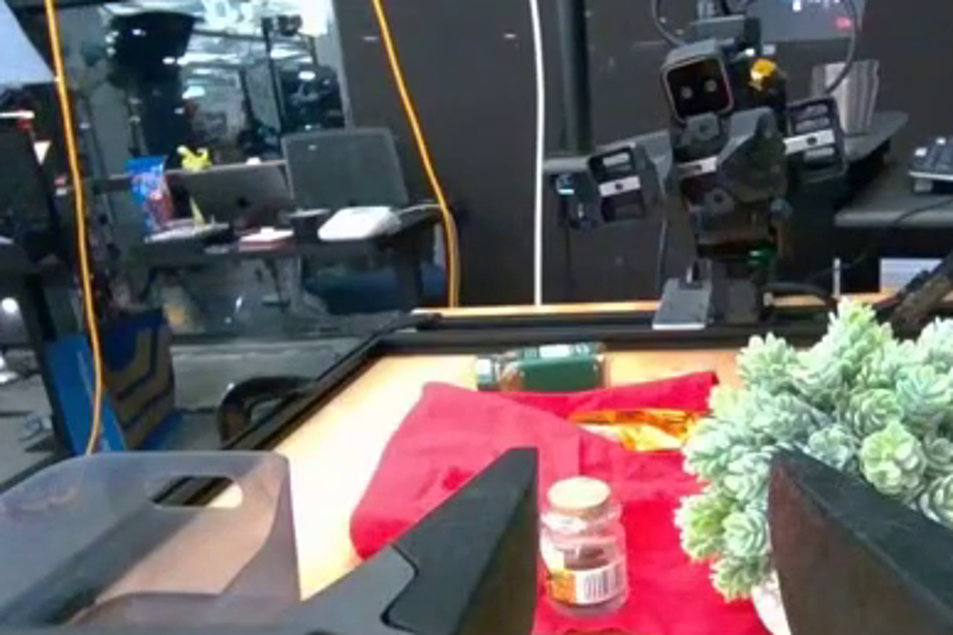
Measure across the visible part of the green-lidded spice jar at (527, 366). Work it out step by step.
True size ≈ 12.1 cm
Opposite edges: (476, 366), (604, 366)
Size in pixels = 604 - 476 = 128 px
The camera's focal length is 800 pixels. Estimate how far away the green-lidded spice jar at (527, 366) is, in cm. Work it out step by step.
Depth = focal length × true size / size in pixels = 800 × 12.1 / 128 = 75.6 cm
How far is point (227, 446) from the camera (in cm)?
62.8
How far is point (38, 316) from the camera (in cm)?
267.2
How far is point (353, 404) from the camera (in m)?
0.703
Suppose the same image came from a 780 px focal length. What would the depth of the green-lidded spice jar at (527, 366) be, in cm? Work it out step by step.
Depth = focal length × true size / size in pixels = 780 × 12.1 / 128 = 73.7 cm
